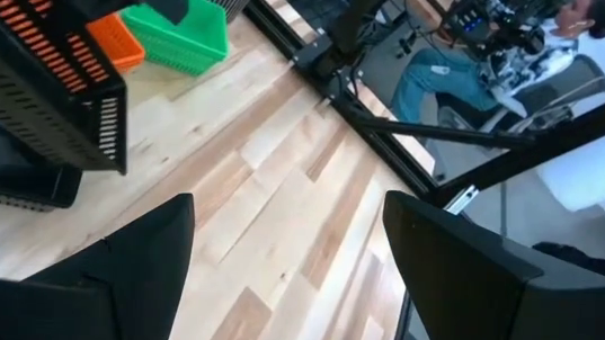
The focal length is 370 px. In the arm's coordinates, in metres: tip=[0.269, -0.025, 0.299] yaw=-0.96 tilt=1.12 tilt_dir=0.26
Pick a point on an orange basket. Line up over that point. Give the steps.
Orange basket: pixel (108, 29)
Spot straight below the gripper: below the image
Gap right in the image: about -0.058 m
Gap up in the image: about 0.351 m
Image right, in the arm's axes = (cos(yaw), sin(yaw)) = (cos(-0.96), sin(-0.96)) = (0.574, -0.819)
Image up, in the arm's axes = (-sin(yaw), cos(yaw)) = (0.819, 0.574)
Move = gap right * image right + gap up * image up = -0.058 * (0.574, -0.819) + 0.351 * (0.819, 0.574) = (0.254, 0.249) m
New position = tip + move = (0.269, -0.025) + (0.254, 0.249) = (0.523, 0.224) m
Length of the move = sqrt(0.254^2 + 0.249^2) = 0.356 m
Lined up already (within 0.02 m)? 0.356 >= 0.02, so no
